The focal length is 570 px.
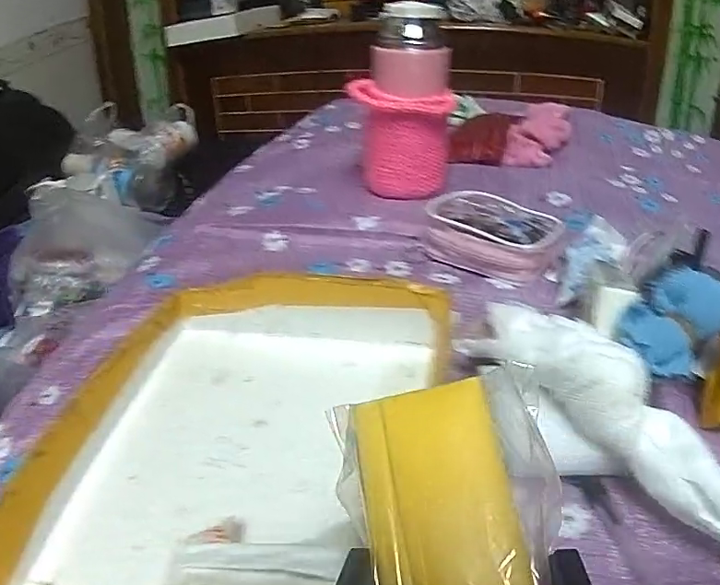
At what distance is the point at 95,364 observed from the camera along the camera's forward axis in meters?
0.350

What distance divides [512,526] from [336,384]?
8.37 inches

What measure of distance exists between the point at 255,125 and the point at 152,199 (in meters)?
0.379

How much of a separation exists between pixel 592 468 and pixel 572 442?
16mm

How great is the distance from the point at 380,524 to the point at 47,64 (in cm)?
184.3

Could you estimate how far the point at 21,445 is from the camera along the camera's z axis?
29.2cm

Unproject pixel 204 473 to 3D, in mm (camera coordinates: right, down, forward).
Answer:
(-80, 86, 268)

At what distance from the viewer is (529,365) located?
0.270 m

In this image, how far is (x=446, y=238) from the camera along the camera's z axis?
1.359 feet

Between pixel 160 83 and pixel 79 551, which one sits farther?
pixel 160 83

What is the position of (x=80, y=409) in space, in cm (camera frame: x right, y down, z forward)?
(-15.0, 5.3, 27.3)

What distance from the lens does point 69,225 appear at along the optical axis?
91.7 cm

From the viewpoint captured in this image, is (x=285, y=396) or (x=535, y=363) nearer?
(x=535, y=363)

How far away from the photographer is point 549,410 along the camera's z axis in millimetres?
253

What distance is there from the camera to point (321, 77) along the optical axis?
52.30 inches

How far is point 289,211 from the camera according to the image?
0.512 m

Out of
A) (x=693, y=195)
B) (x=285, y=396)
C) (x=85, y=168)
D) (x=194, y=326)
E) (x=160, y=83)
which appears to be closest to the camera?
(x=285, y=396)

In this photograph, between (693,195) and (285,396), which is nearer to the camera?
(285,396)

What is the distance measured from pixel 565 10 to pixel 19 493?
140.5 centimetres

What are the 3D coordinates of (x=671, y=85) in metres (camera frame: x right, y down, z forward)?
(0.769, -0.589, 1.271)

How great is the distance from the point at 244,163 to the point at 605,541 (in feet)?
1.807

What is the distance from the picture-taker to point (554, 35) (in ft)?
3.797

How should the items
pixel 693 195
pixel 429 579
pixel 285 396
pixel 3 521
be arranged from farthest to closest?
pixel 693 195 → pixel 285 396 → pixel 3 521 → pixel 429 579
